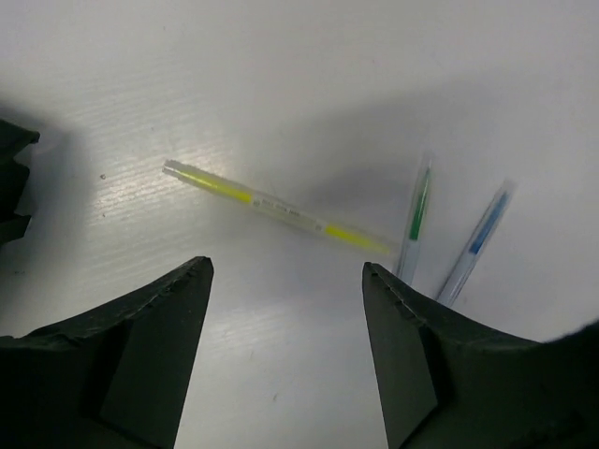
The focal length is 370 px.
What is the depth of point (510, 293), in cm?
25.3
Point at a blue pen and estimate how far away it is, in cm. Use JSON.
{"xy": [464, 266], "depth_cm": 24.4}
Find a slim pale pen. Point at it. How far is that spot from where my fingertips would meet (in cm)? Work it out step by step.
Where the fingertips would meet: at (284, 269), depth ≈ 14.9 cm
Slim pale pen: at (265, 203), depth ≈ 22.4 cm
Forward = object depth − fingertip depth = 22.4 − 14.9 = 7.5 cm
Right of the fingertips ≈ -1.5 cm
Down from the fingertips ≈ -3.1 cm
Straight-line distance = √(forward² + right² + down²) = √(7.5² + (-1.5)² + (-3.1)²) = 8.3 cm
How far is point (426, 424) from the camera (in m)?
0.075
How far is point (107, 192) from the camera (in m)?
0.213
